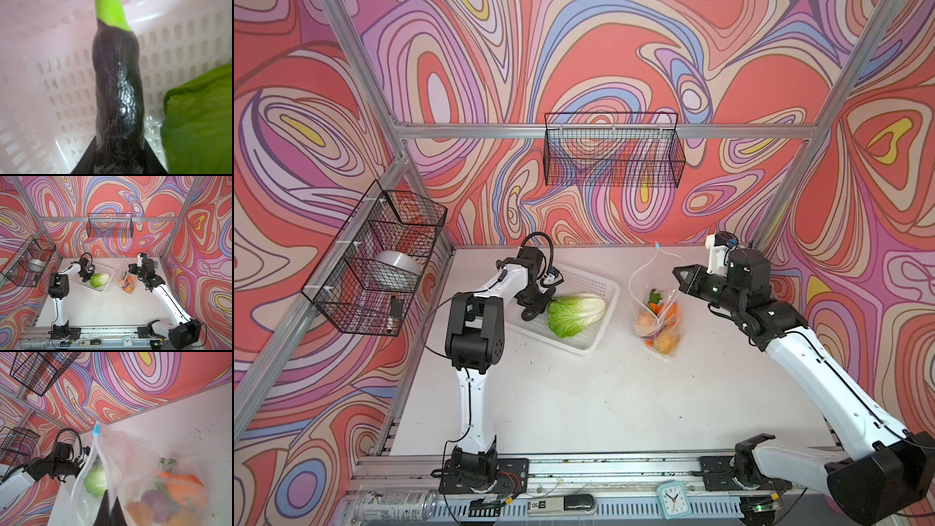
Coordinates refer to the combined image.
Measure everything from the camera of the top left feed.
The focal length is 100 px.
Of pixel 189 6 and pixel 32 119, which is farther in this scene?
pixel 32 119

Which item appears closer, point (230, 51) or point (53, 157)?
point (230, 51)

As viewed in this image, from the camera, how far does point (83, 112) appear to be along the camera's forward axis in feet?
0.334

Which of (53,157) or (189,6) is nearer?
(189,6)

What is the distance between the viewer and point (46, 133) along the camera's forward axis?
110 mm

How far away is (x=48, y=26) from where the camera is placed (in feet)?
0.248

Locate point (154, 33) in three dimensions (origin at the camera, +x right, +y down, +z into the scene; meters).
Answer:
(0.030, -0.039, 0.075)

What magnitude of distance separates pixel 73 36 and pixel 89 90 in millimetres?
46

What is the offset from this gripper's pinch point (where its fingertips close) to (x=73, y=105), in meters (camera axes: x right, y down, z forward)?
(-0.045, -0.031, 0.006)

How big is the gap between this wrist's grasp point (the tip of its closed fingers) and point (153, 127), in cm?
4.0

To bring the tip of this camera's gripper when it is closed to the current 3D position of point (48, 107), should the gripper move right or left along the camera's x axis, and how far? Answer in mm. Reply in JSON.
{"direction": "left", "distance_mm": 72}

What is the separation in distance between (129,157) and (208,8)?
4.22 inches

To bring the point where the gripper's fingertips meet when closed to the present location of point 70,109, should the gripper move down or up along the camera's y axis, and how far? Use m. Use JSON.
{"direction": "up", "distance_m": 0.027}

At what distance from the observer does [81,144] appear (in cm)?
11.5

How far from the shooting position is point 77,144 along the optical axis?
0.378 feet

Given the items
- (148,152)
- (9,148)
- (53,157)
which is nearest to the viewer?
(148,152)

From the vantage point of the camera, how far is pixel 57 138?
0.376 feet

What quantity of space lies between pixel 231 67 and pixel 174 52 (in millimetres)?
43

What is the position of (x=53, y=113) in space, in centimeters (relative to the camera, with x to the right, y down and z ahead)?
(-6.6, 2.6, 10.5)

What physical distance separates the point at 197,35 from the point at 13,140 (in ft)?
0.565

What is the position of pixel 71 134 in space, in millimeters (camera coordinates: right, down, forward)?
(-50, 50, 112)

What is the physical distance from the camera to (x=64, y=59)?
87mm

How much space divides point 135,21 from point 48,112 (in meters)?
0.117

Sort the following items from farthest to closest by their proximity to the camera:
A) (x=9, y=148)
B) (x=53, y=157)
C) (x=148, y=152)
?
(x=53, y=157)
(x=9, y=148)
(x=148, y=152)

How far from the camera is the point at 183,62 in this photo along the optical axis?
0.079 meters

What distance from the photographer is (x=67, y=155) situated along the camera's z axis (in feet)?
0.404

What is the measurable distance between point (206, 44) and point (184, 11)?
0.029 metres
